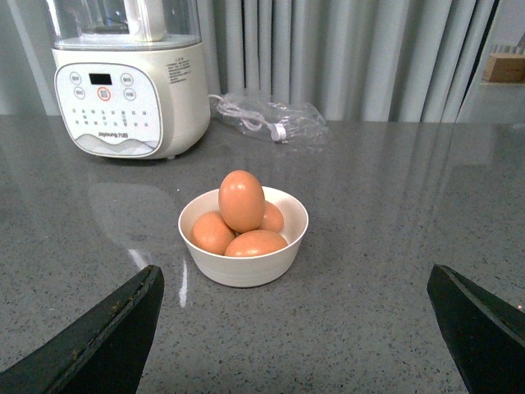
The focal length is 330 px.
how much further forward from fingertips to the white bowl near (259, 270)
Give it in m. 0.129
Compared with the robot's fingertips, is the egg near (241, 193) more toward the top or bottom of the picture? top
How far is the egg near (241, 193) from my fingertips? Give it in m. 0.185
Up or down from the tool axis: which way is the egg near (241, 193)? down
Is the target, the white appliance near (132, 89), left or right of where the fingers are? left
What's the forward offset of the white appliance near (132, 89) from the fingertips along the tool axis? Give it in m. 0.371
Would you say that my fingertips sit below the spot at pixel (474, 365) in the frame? no
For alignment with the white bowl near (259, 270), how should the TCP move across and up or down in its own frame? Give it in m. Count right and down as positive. -0.011, 0.114
